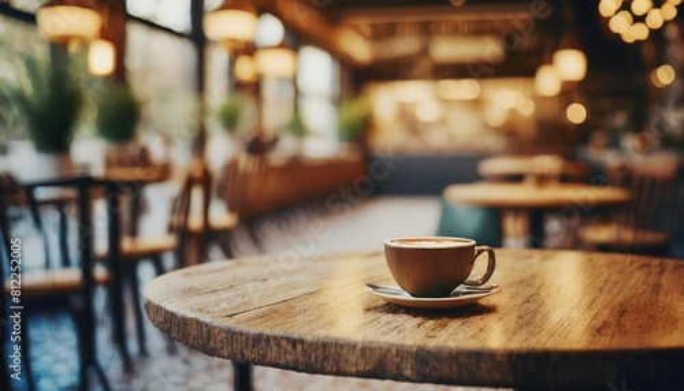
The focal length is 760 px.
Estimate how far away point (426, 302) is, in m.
0.928
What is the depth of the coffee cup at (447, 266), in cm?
93.5
